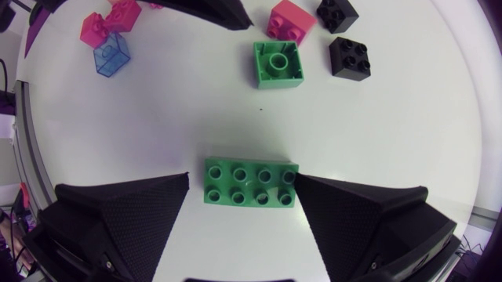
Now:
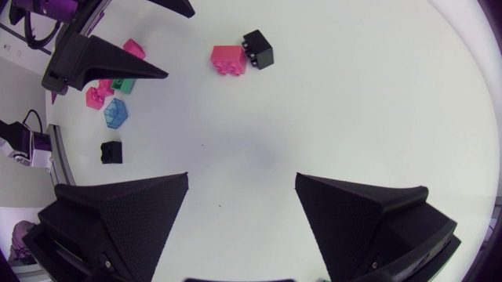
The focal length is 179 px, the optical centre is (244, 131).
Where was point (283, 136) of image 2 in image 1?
[354, 114]
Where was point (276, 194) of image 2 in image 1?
[342, 179]
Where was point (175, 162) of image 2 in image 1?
[210, 132]
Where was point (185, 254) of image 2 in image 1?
[212, 262]
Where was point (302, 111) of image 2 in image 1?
[369, 91]
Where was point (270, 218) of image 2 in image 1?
hidden
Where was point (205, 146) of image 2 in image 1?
[263, 112]
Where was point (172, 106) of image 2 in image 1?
[210, 51]
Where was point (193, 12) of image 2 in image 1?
out of view
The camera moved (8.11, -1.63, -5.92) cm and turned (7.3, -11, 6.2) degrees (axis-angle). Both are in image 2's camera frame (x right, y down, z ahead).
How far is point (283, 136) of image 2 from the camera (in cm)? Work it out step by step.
Same point in image 1: (354, 114)
Lens distortion: too large to triangulate
Depth: about 17.6 cm
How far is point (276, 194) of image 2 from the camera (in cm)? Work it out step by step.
Same point in image 1: (342, 179)
Lens distortion: too large to triangulate
Depth: about 16.9 cm
